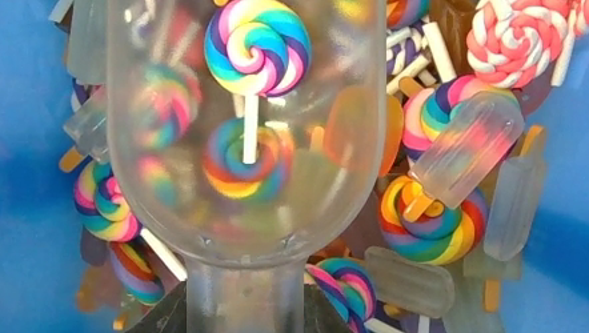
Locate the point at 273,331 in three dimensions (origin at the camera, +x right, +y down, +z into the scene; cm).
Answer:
(-0.4, 3.5, 11.9)

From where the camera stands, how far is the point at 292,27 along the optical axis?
0.397ft

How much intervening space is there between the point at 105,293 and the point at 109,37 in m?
0.08

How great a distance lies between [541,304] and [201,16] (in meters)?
0.10

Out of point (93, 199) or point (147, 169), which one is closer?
point (147, 169)

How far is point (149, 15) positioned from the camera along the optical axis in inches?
4.70

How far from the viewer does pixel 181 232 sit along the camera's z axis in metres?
0.12

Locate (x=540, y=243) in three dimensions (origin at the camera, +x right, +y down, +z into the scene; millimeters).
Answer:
(60, 19, 142)

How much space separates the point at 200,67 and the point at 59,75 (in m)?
0.04

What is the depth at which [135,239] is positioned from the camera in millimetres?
161

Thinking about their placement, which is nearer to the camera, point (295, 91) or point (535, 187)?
point (295, 91)

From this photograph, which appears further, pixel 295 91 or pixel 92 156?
pixel 92 156

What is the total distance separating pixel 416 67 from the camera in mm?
151

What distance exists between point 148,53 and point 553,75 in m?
0.09

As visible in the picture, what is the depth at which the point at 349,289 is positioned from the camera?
15.9 centimetres

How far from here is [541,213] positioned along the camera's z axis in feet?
0.47

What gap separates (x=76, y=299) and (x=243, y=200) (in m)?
0.07

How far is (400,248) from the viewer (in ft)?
0.49

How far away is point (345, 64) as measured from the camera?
0.12 metres

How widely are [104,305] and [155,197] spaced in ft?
0.23

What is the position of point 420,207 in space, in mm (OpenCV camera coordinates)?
(32, 10, 147)
